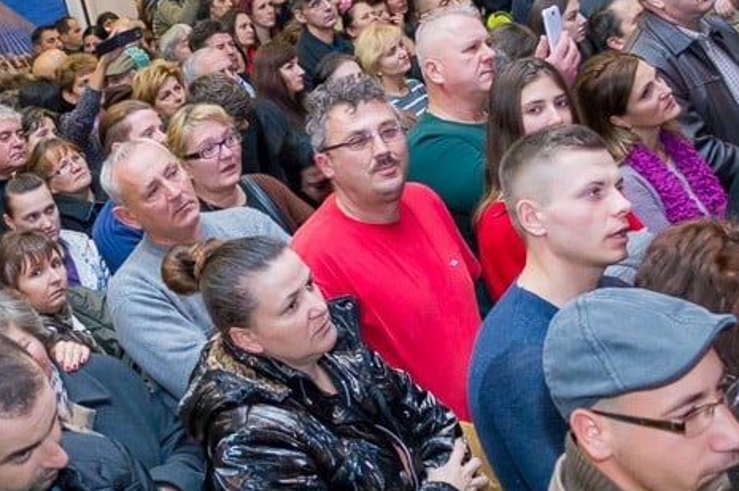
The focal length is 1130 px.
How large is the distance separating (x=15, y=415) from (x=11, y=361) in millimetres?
105

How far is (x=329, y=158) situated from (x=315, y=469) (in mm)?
1024

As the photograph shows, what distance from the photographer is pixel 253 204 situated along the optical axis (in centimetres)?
359

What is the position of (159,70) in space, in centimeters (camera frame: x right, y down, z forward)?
(-87, -73, 463)

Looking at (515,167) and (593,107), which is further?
(593,107)

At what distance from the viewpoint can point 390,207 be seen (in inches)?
111

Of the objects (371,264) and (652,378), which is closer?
(652,378)

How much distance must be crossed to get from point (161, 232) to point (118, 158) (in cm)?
24

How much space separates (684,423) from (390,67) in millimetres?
3195

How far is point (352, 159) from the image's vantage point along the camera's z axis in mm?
2753

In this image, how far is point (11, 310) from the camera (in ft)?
8.50

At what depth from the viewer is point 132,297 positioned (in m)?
2.88

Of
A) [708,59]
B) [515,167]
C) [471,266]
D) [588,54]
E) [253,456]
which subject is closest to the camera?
[253,456]

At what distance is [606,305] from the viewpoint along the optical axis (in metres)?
1.72

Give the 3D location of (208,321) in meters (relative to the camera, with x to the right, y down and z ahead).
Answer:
(-0.42, 0.20, 2.93)

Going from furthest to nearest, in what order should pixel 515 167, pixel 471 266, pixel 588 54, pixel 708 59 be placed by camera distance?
pixel 588 54 > pixel 708 59 > pixel 471 266 > pixel 515 167

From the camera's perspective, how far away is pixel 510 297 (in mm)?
2243

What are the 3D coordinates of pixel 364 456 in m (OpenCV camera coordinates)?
(-0.01, 0.39, 2.13)

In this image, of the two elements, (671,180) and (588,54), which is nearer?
(671,180)

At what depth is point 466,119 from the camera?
136 inches

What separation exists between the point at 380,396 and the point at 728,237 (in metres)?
0.75

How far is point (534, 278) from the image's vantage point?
228cm

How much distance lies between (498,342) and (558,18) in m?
1.88
